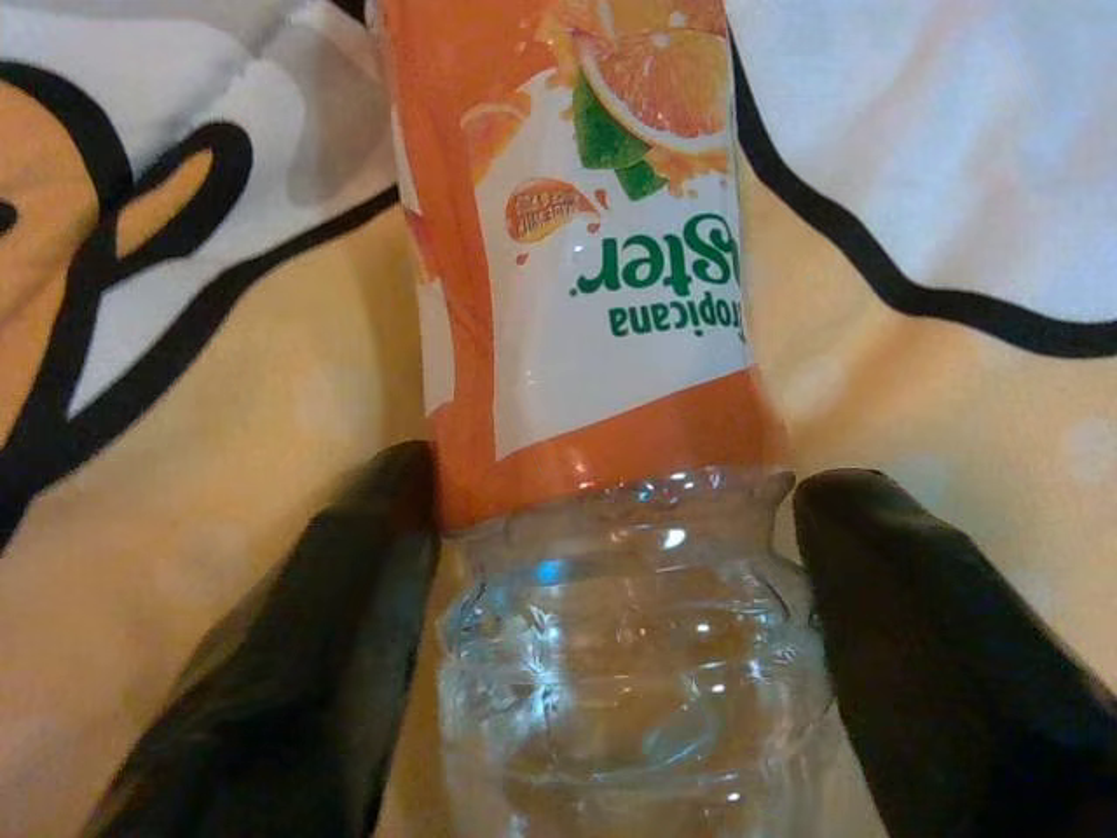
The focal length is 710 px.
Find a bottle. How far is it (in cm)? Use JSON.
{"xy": [634, 688], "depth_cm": 8.4}
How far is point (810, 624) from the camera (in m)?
0.093
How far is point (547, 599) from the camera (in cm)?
8.6
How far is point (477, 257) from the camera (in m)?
0.092
